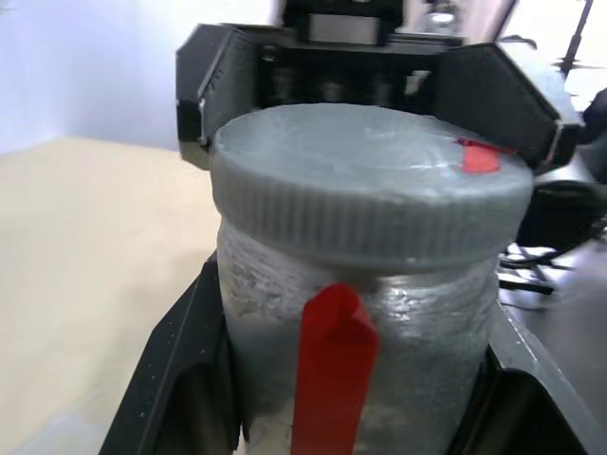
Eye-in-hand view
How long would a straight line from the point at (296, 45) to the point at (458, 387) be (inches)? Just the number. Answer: 3.8
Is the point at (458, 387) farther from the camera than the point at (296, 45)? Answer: no
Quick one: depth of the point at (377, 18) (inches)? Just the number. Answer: 4.4
